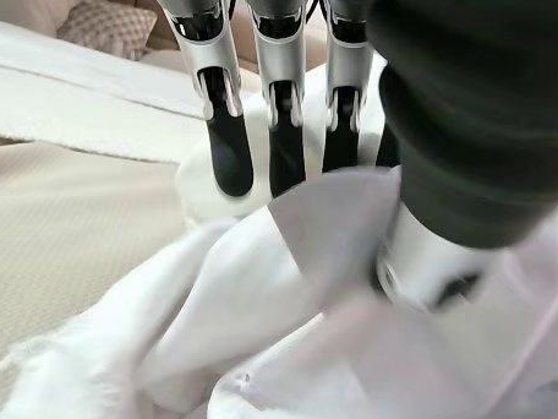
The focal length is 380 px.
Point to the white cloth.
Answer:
(310,371)

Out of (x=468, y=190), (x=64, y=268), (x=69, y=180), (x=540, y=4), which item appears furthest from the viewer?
(x=69, y=180)

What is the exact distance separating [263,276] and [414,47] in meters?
0.069

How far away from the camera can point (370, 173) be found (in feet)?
0.340

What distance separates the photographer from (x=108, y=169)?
1.156 feet

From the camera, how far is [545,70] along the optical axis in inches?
1.71

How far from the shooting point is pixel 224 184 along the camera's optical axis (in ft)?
0.480

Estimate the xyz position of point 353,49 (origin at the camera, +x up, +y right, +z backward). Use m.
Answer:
(0.051, 0.024, -0.119)

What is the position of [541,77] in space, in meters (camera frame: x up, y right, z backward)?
(0.016, 0.032, -0.044)

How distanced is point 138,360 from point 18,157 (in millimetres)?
289

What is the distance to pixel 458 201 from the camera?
0.069m

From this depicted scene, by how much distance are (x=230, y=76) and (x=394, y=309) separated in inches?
3.67

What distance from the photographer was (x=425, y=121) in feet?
0.197

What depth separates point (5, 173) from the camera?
0.961ft

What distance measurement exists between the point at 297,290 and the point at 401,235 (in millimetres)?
31

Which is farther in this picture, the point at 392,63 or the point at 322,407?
the point at 322,407

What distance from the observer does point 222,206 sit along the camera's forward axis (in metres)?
0.156

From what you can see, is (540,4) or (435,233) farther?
(435,233)
